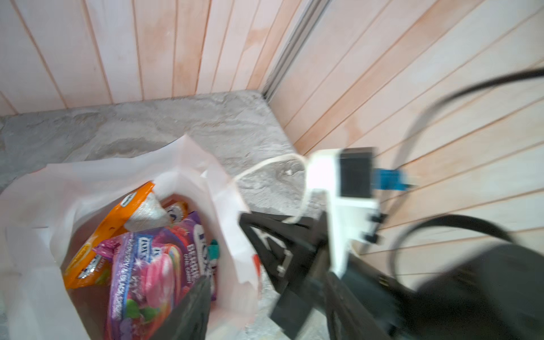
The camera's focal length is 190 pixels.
The axial distance from the jaws to the orange packet at column 87, row 271 is 0.086 meters.
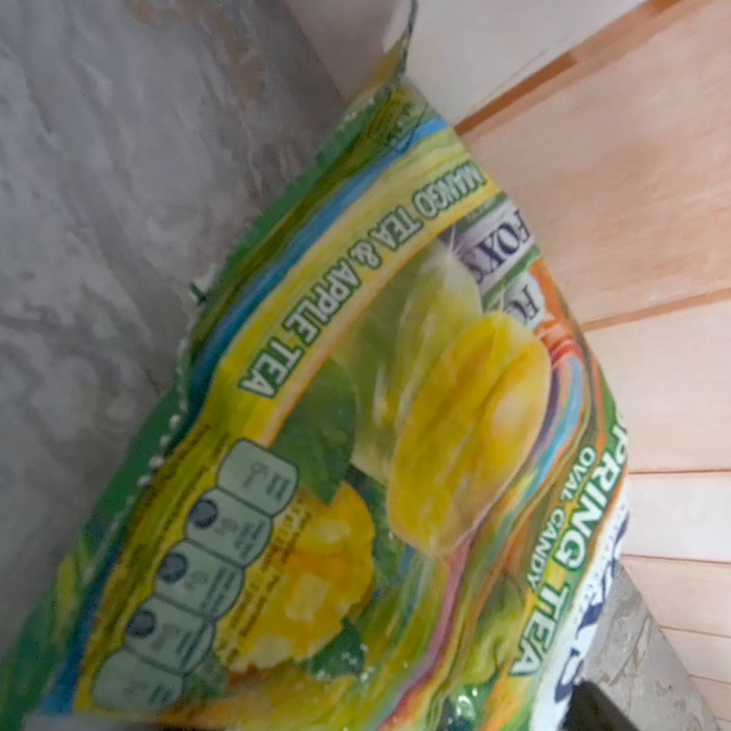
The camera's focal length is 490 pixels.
The axial distance from the jaws to the green packet at column 337, row 570 is 0.006 meters.
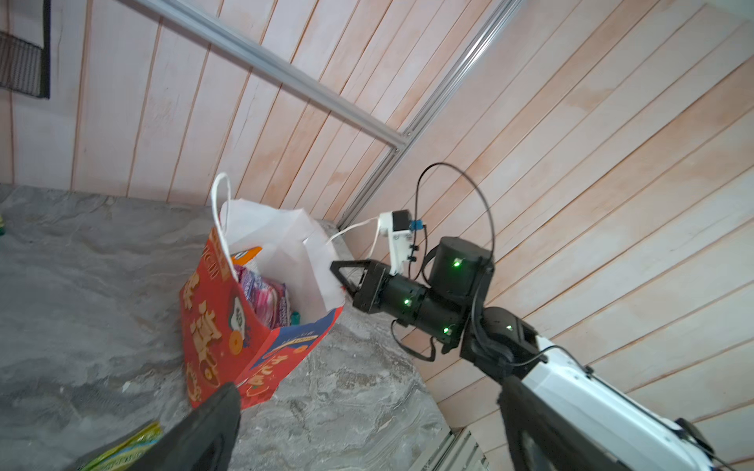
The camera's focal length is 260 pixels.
The axial distance from the jaws to the green packet at column 124, row 453 is 0.119 meters.
